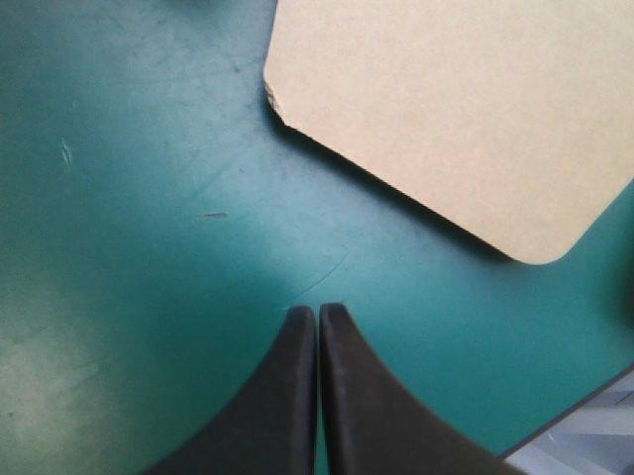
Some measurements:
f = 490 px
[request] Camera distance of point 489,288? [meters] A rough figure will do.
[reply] roughly 0.19 meters
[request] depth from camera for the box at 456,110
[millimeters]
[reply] roughly 184 millimeters
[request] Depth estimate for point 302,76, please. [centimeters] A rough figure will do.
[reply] roughly 17 centimeters
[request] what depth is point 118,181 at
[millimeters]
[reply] roughly 167 millimeters
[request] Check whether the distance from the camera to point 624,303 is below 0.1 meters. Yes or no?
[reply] no
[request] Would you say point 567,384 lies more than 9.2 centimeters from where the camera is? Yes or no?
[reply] yes
